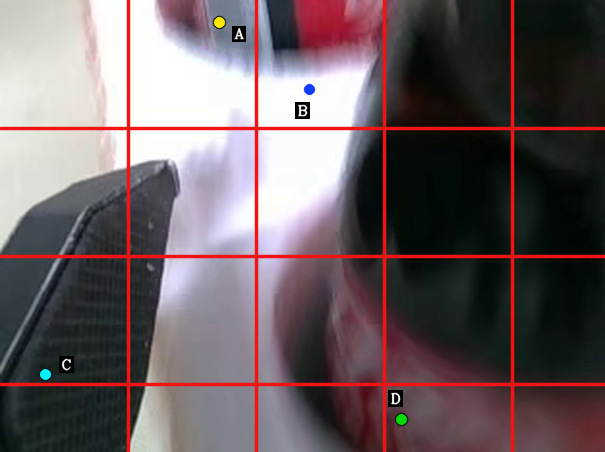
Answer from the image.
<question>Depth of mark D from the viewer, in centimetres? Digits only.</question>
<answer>8.9</answer>
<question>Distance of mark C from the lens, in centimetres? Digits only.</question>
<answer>6.4</answer>
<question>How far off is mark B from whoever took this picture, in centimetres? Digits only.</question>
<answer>14.5</answer>
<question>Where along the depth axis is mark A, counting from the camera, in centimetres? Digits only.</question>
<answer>15.4</answer>
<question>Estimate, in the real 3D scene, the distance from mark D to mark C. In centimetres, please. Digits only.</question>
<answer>4.2</answer>
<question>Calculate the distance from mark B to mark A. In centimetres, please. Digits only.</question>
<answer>2.6</answer>
